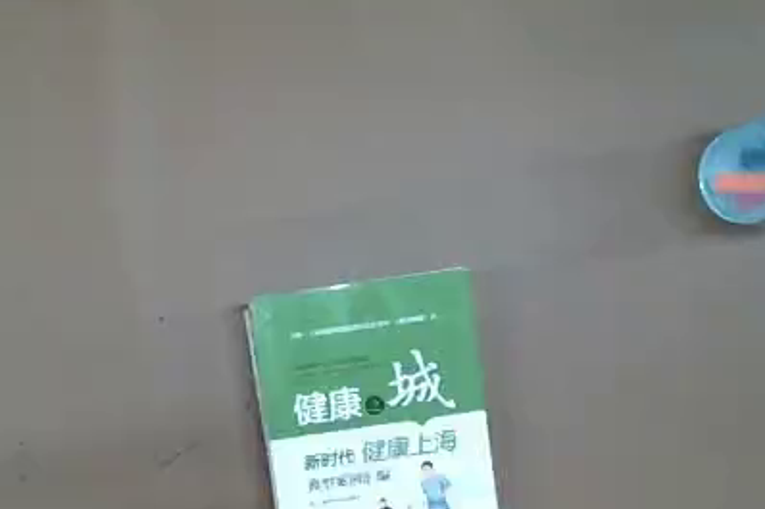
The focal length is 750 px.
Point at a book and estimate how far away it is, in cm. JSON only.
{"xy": [368, 367], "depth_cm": 58.3}
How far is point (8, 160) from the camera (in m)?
0.613
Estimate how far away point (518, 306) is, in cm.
62.7
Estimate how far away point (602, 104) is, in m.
0.626
